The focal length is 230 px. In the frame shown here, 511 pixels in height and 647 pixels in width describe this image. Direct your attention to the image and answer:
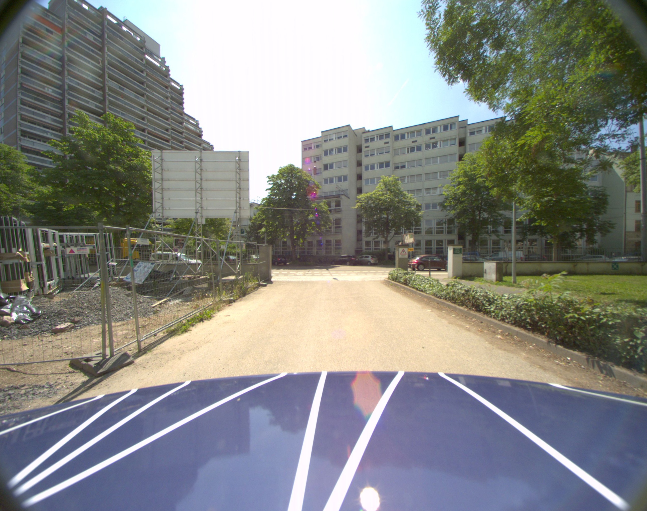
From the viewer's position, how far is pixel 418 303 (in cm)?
723

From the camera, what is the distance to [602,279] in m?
11.4

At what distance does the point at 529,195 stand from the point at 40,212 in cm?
4632

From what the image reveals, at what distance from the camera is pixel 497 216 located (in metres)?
32.6

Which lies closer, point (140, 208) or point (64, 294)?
point (64, 294)

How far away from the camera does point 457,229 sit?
39777 mm

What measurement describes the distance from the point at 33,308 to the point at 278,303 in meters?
5.53

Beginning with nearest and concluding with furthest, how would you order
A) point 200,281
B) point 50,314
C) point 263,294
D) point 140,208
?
point 50,314, point 263,294, point 200,281, point 140,208

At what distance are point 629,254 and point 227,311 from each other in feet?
69.1

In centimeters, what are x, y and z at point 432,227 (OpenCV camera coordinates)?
(2156, -606, 4562)

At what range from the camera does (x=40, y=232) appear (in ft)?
26.0

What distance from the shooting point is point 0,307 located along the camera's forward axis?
15.1 feet

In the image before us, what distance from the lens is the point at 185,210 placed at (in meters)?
11.8

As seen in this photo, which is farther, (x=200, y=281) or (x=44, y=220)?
(x=44, y=220)

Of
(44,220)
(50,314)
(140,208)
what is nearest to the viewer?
(50,314)

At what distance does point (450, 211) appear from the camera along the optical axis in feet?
107

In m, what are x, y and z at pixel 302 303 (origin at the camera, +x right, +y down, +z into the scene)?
(-0.72, 1.51, 7.55)

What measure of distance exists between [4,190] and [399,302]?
1074 inches

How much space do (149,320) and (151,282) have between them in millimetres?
4543

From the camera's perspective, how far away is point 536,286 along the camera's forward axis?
9.44 meters

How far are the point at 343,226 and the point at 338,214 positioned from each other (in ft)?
7.52

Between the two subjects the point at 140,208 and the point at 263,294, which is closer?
the point at 263,294

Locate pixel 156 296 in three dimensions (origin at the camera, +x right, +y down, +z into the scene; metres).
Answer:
(-6.46, 1.46, 8.70)
